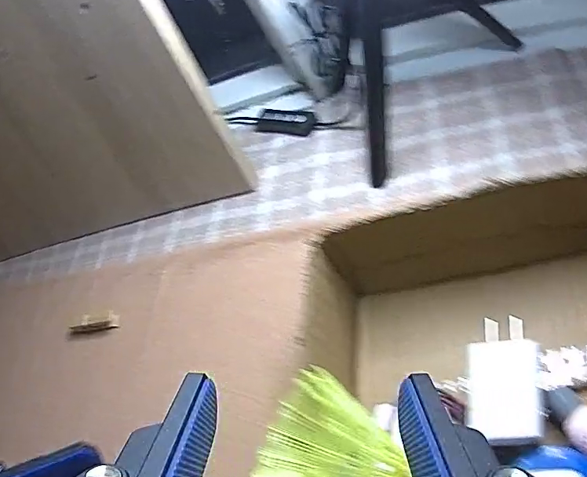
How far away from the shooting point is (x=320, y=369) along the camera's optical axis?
23.0cm

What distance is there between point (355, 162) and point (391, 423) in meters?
0.218

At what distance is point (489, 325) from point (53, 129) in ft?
1.317

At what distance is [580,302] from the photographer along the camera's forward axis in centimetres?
22.6

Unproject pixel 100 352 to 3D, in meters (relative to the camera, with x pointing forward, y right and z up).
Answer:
(0.383, -0.165, -0.096)

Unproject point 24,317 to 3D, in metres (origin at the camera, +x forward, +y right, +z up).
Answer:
(0.477, -0.302, -0.085)

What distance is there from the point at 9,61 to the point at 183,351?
30.3cm

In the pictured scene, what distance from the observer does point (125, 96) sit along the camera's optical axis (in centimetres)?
37.2

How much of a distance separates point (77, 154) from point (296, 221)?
0.228 meters

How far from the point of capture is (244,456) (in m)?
0.270

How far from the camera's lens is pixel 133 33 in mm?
330

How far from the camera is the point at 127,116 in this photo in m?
0.386

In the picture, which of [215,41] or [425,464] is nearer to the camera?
[425,464]

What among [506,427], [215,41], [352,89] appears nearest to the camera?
[506,427]

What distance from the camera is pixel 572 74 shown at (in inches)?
13.09

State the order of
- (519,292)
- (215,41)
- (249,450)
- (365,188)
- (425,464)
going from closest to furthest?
1. (425,464)
2. (519,292)
3. (249,450)
4. (365,188)
5. (215,41)

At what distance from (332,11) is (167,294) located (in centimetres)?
26.5

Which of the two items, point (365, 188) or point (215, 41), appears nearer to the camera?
point (365, 188)

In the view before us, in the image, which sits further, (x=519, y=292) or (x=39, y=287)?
(x=39, y=287)

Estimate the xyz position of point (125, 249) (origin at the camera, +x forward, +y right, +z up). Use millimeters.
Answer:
(457, -165, -10)

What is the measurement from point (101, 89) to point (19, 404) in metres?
0.305

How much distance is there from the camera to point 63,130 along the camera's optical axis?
40.9 cm

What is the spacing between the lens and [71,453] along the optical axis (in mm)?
173
